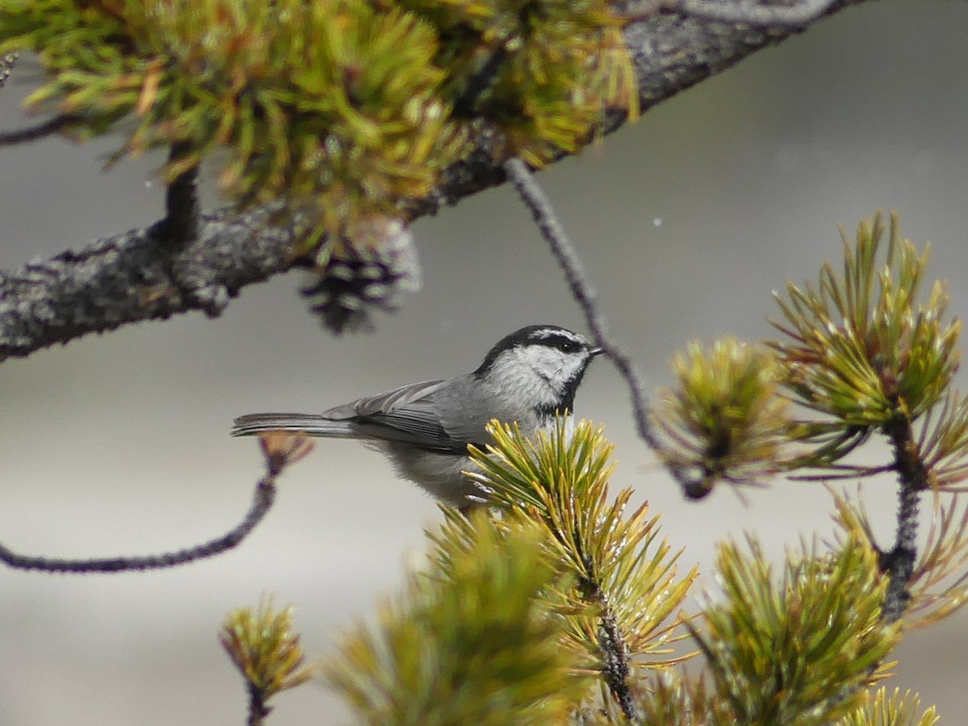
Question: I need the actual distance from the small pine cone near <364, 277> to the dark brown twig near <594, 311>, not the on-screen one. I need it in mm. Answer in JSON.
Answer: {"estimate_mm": 135}

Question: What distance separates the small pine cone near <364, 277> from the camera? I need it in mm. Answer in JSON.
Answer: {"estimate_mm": 547}

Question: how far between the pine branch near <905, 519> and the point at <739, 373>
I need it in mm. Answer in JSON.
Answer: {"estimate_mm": 73}

